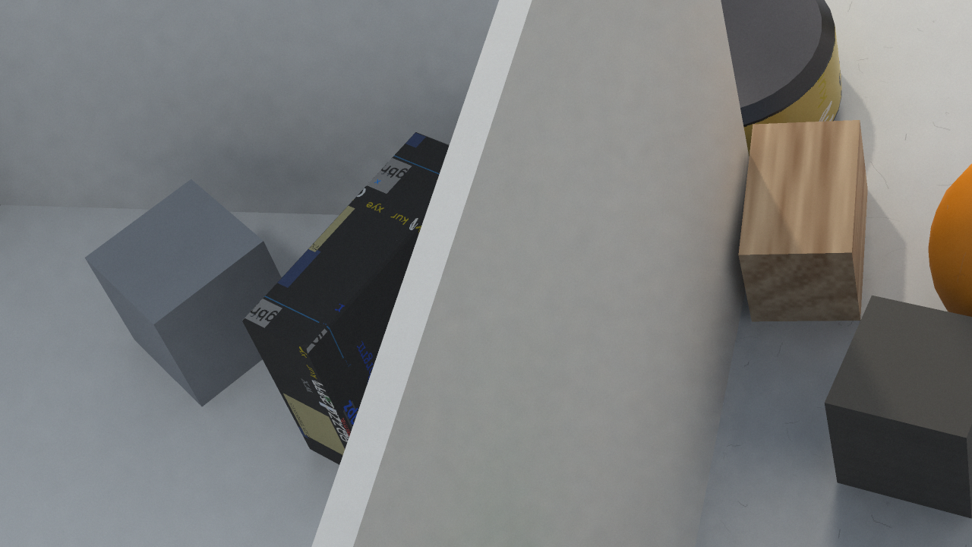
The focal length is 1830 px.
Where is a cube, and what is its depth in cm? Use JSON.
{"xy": [188, 288], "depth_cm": 58.6}
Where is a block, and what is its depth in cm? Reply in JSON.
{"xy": [804, 222], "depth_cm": 56.3}
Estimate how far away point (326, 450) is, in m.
0.580
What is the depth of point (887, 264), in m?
0.588
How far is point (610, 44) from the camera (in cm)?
42.8
